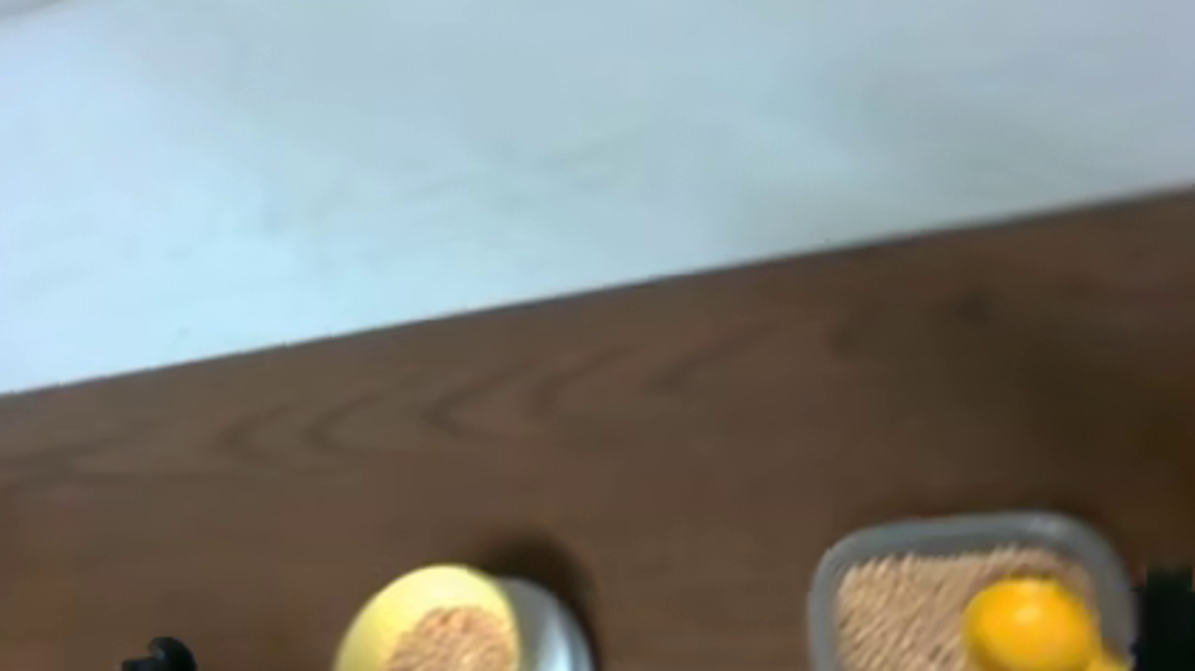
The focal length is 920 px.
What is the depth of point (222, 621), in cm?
70.0
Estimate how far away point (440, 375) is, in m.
0.778
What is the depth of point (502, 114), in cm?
63.2
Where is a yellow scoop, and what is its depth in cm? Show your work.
Pixel: (1040, 658)
Endpoints: (968, 651), (1101, 637)
Size in pixels = √((1101 - 968)² + (651 - 637)²) = 134 px
Actual size ≈ 6.6 cm
Distance = focal length · actual size / size in pixels = 920 · 6.6 / 134 = 45.3 cm
